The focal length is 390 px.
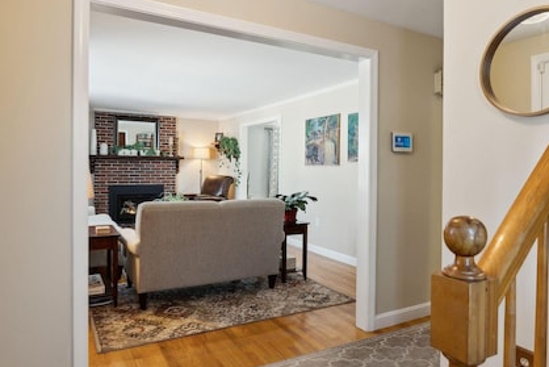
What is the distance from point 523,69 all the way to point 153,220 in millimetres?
2566

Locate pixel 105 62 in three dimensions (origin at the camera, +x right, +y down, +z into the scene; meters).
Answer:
(-1.77, -1.27, 4.16)

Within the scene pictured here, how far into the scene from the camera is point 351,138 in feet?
16.0

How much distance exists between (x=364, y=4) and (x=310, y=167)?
3.30 meters

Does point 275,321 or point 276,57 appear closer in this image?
point 275,321

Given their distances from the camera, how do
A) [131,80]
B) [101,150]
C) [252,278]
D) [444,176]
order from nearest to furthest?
[444,176] < [252,278] < [131,80] < [101,150]

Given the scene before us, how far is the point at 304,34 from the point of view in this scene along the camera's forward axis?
2.48 meters

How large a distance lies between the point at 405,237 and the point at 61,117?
2.38 meters

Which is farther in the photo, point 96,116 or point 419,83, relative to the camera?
point 96,116

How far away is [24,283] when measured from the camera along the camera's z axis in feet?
6.01

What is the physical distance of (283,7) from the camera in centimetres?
241

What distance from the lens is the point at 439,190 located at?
312 centimetres

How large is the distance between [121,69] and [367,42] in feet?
9.57

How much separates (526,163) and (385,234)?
4.75 ft

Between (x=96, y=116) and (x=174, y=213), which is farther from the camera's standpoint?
(x=96, y=116)

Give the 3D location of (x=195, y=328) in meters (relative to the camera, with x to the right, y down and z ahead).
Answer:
(-0.56, 1.03, 2.84)

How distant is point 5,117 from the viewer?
1778mm

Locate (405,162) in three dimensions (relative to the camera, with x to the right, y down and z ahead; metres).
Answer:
(0.99, -0.16, 2.92)

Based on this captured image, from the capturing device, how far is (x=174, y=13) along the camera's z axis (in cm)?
208

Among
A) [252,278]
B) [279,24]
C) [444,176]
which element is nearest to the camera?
[444,176]

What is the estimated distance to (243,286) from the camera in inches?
149

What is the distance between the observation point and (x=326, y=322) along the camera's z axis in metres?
2.97

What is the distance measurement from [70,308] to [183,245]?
4.30 feet
